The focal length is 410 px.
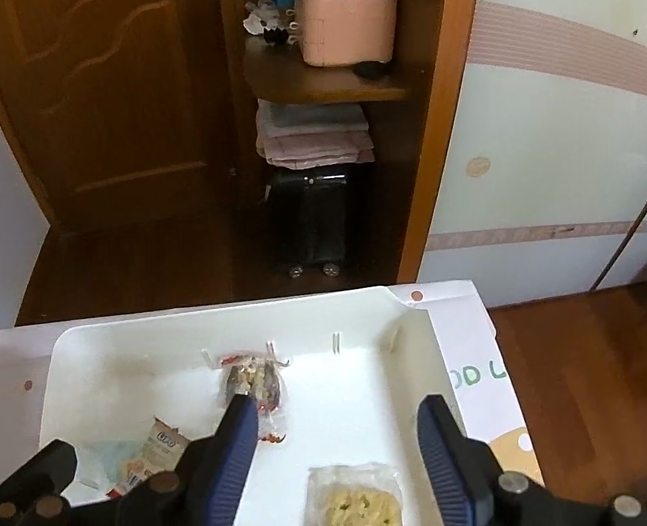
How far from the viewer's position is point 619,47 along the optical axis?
21.69 inches

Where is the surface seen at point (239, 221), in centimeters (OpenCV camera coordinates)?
(-30.7, -15.5, 146.4)

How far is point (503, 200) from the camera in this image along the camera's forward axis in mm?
848

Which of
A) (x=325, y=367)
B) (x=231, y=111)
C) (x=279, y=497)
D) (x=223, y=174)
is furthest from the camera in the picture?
(x=223, y=174)

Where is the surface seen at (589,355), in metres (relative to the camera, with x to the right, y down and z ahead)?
(0.866, 0.285, 1.089)

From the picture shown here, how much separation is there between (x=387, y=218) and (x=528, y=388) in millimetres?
649

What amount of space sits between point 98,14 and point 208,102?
48.4cm

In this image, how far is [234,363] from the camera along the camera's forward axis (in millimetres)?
343

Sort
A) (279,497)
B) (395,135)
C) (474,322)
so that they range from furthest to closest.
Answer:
1. (395,135)
2. (474,322)
3. (279,497)

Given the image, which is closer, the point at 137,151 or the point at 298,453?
the point at 298,453

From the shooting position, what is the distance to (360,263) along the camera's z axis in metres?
1.270

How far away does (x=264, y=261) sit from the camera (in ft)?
4.392

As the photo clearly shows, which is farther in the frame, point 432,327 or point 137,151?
point 137,151

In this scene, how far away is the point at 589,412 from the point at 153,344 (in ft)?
3.928

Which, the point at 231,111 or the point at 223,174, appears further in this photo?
the point at 223,174

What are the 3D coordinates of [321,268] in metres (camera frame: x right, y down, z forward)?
(-0.005, 0.019, 1.295)

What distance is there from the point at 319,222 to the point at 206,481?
3.486 feet

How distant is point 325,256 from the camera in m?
1.234

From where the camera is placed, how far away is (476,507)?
6.5cm

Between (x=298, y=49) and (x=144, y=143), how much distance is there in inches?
28.70

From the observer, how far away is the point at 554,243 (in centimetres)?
99.8

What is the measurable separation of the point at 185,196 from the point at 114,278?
40.6 centimetres

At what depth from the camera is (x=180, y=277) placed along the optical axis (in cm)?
129.9
